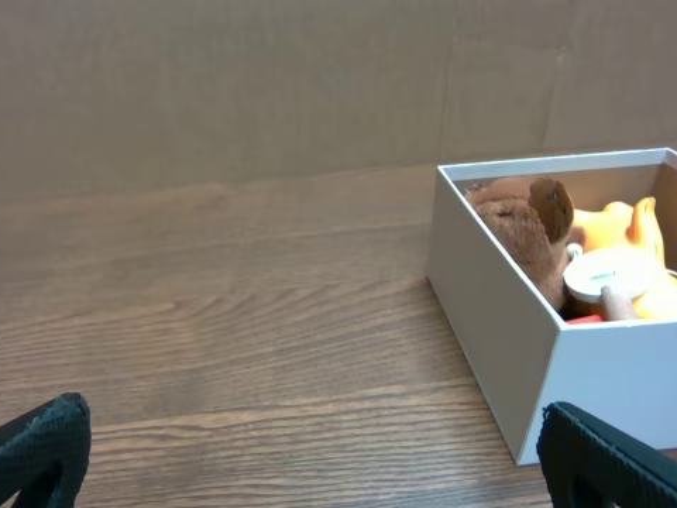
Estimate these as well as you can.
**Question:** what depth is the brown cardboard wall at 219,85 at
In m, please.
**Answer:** 0.525

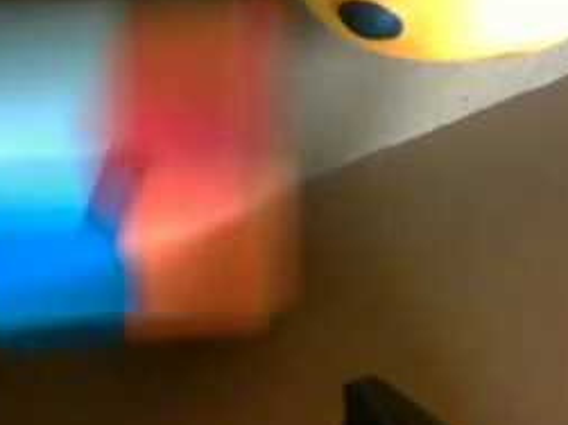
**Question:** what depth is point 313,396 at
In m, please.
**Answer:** 0.129

